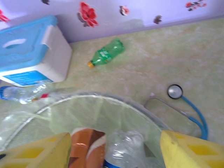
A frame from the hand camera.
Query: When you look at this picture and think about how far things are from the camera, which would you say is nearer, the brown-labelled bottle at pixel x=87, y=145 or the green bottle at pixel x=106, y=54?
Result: I'd say the brown-labelled bottle.
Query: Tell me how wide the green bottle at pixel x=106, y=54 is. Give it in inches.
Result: Something like 2.4 in.
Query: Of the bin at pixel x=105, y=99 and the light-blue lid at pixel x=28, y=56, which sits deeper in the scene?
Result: The light-blue lid.
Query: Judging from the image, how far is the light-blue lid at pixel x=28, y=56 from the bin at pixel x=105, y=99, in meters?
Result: It comes to 0.404 m.
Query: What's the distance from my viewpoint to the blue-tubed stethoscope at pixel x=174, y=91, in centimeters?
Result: Looks like 41.2 cm.
